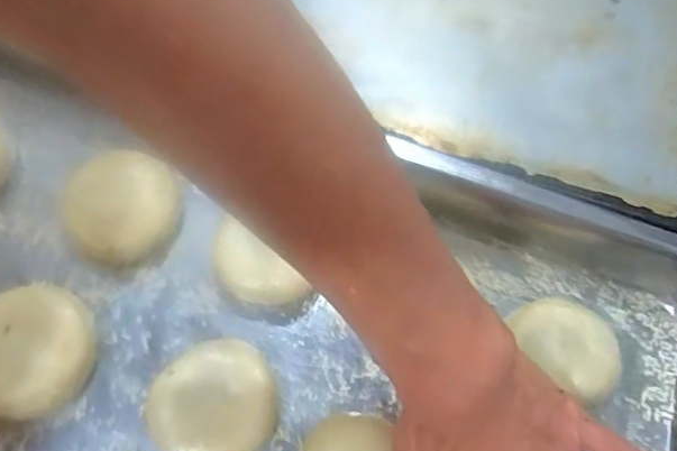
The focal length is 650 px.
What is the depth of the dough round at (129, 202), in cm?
34.7
